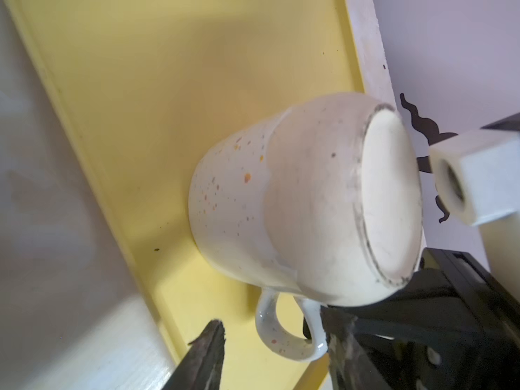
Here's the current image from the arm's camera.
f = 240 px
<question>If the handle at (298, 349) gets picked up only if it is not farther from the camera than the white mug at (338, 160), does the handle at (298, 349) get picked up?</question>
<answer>no</answer>
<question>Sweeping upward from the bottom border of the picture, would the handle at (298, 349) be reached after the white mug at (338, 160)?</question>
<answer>no</answer>
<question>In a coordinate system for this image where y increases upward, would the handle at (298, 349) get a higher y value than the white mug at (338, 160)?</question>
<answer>no</answer>
